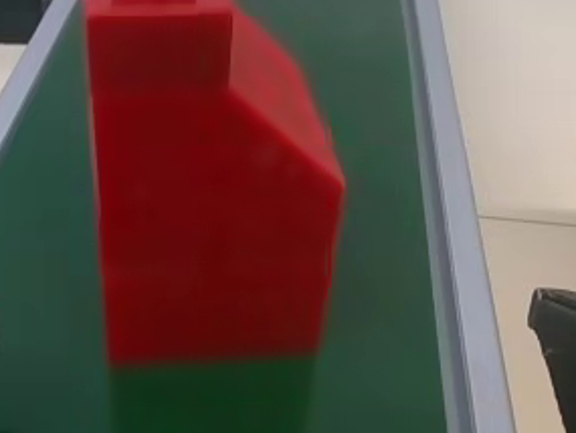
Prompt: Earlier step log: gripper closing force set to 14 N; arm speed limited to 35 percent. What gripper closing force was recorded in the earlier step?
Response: The recorded gripper closing force was 14 N.

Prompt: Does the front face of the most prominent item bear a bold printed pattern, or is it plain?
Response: The front face is plain, with no bold printed pattern.

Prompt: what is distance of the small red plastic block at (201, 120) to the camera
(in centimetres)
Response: 9.6 centimetres

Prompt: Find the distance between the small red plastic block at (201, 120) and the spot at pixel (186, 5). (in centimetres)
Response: 1.5 centimetres

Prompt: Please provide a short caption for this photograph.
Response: Red block against a green surface

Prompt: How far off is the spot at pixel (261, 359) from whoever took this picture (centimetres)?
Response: 12.1 centimetres

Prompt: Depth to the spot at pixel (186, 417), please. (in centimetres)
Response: 11.1 centimetres

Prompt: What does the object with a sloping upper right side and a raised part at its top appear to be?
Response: It appears to be a block, resembling a toy building brick.

